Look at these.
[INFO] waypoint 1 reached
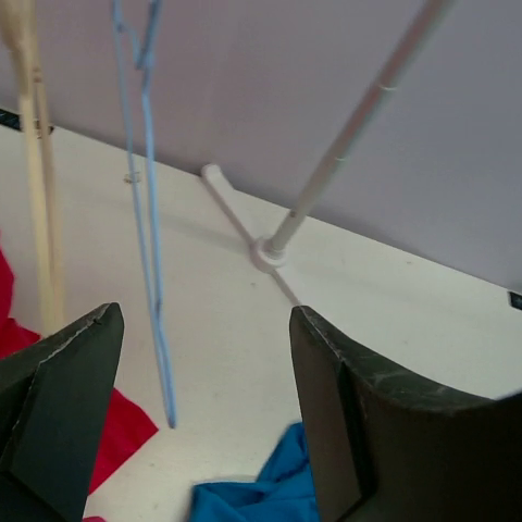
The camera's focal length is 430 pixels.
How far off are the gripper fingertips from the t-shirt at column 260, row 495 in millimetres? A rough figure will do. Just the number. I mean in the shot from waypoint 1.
446

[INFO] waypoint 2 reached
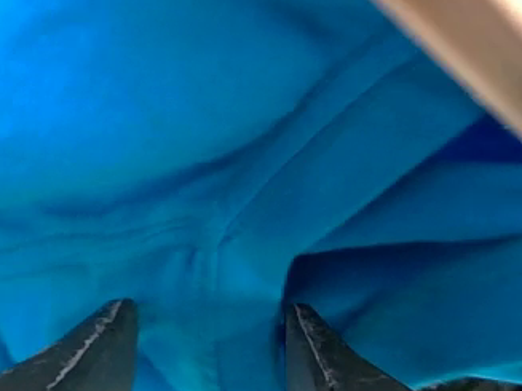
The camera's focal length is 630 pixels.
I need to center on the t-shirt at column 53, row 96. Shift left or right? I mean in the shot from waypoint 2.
left

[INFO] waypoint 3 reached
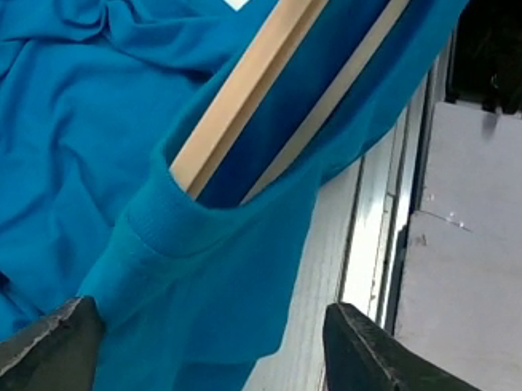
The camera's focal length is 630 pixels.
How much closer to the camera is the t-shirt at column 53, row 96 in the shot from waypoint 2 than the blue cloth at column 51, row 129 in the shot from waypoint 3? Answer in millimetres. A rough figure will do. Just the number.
319

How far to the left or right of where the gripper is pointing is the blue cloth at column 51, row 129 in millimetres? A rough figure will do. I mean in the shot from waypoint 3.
127 left

